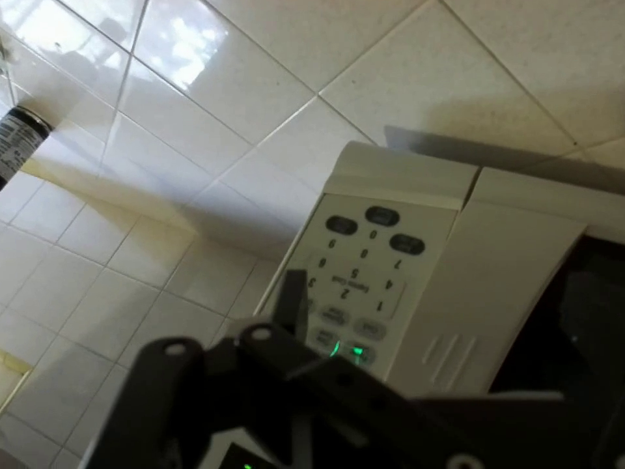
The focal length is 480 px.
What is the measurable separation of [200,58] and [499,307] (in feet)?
0.803

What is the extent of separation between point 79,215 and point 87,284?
5.16 inches

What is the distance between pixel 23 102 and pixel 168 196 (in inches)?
7.12

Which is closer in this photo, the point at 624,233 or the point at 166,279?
the point at 624,233

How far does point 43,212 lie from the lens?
79.4 cm

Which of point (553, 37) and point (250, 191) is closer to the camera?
point (553, 37)

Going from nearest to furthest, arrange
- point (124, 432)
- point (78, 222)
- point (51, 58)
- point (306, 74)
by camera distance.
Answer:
1. point (124, 432)
2. point (306, 74)
3. point (51, 58)
4. point (78, 222)

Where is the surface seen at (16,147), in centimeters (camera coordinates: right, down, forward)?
(-33.0, -9.7, 55.8)

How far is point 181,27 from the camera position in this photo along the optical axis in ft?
0.974

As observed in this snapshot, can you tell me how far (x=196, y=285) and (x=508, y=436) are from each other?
0.606 metres

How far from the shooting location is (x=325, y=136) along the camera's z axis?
0.327 meters

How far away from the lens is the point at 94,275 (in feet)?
2.324

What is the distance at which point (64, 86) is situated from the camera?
1.509 ft

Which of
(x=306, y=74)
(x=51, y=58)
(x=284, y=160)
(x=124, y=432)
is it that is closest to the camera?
(x=124, y=432)

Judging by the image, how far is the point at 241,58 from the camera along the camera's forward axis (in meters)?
0.297

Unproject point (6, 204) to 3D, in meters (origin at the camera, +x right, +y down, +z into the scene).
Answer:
(-0.503, -0.050, 0.825)

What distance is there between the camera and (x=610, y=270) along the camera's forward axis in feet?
0.669

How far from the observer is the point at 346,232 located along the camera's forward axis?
0.245 metres

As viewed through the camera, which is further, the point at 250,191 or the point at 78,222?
the point at 78,222

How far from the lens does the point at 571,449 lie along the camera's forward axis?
0.080 meters

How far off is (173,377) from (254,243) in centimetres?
51.4

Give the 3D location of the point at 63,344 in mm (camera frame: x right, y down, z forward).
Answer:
(-331, 147, 660)

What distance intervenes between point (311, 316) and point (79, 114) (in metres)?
0.399
